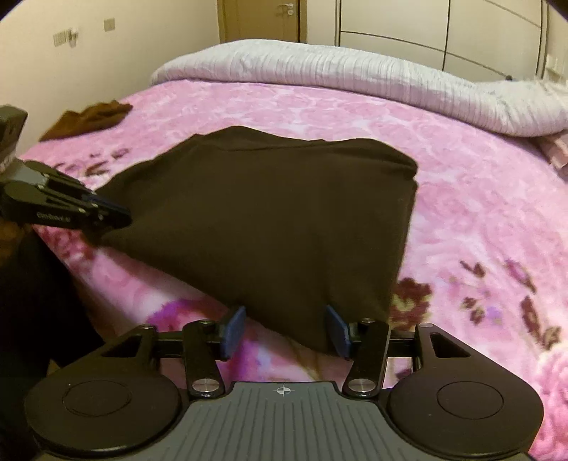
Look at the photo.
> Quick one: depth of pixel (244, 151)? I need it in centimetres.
Somewhere near 29.6 centimetres.
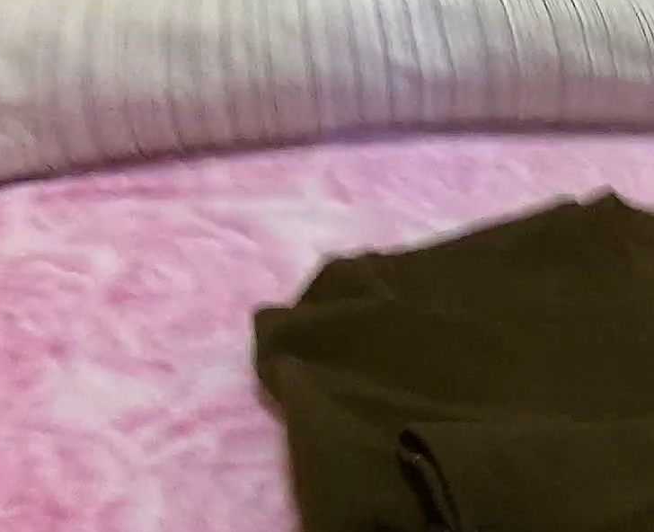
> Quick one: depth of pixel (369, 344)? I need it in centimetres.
Somewhere near 23.4 centimetres.
